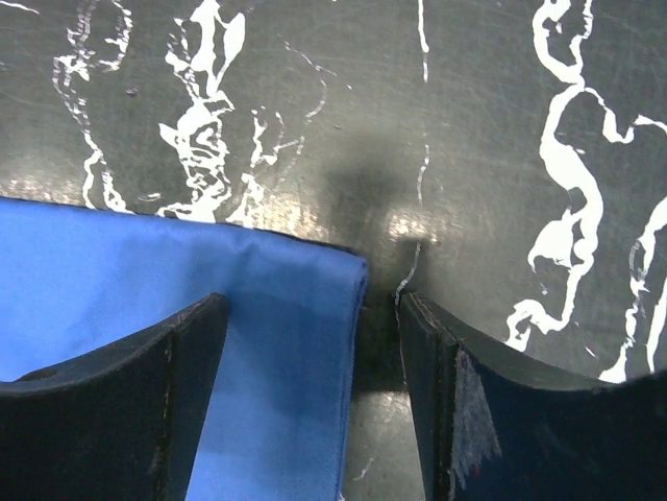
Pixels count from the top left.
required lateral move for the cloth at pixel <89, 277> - left
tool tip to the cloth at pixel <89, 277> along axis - 0.4 inches
